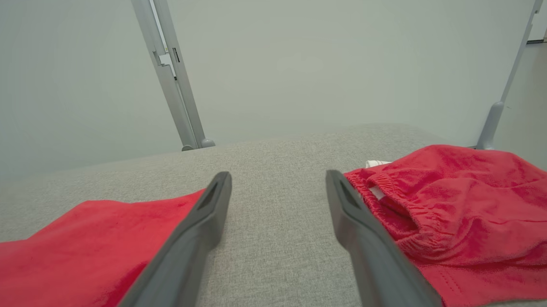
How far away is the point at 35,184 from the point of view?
360mm

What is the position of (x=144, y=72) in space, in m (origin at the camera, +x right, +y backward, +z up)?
(-0.324, -0.596, 0.205)

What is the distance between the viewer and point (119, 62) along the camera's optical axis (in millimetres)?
579

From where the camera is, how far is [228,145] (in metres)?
0.406

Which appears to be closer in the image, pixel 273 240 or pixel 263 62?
pixel 273 240

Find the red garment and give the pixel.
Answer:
(57,247)

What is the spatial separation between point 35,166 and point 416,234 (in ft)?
3.161

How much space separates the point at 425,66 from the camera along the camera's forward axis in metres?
0.675

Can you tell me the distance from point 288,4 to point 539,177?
562mm

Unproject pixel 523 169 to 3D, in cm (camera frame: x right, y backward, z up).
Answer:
(22.8, -21.2, -1.5)

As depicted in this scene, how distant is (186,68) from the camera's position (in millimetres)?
617

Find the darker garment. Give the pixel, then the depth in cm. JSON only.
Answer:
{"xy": [467, 213], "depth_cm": 17.2}

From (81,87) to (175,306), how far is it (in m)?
0.741

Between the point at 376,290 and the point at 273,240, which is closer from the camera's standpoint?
the point at 376,290

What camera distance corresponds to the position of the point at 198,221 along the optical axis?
0.262 ft

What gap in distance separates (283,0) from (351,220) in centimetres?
61.9

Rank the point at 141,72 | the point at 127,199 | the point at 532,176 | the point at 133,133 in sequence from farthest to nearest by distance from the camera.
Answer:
the point at 133,133 → the point at 141,72 → the point at 127,199 → the point at 532,176

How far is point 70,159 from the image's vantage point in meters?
0.684

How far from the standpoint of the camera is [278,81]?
65.6 cm
